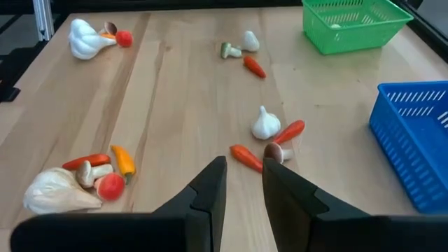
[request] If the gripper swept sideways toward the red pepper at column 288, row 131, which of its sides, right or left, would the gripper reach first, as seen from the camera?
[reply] Left
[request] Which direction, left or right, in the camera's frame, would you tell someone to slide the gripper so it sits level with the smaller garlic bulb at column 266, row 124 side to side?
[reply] Right
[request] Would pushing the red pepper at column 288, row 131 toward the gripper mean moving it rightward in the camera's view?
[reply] No
